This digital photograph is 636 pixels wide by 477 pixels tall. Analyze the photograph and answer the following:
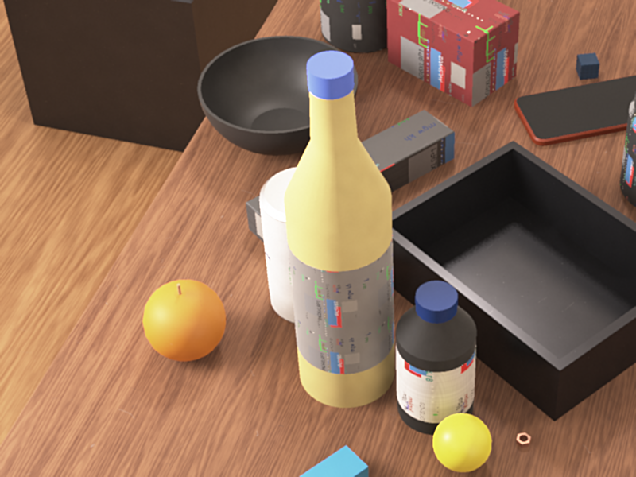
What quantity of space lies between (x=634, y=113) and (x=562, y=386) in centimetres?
27.4

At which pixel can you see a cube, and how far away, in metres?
(587,66), 1.338 metres

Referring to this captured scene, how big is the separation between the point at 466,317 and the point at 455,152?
0.32m

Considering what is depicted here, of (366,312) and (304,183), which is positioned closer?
(304,183)

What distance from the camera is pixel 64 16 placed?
262.2cm

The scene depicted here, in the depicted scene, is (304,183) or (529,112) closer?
(304,183)

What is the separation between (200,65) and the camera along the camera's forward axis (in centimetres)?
259.8

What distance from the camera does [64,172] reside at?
2746 millimetres

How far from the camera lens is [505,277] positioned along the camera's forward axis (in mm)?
1153

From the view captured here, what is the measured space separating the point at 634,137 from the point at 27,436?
1.835 ft

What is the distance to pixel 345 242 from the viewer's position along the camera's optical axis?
941 millimetres

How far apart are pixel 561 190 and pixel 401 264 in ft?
0.51

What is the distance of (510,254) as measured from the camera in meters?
1.17

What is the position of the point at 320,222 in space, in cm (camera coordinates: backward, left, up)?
(-93.4, -0.2, 1.1)

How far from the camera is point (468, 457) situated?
0.99 meters

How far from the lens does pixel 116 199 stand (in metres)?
2.68

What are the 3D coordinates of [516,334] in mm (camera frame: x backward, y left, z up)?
(-1031, -150, -72)

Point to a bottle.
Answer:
(340, 250)

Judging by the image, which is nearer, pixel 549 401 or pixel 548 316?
pixel 549 401
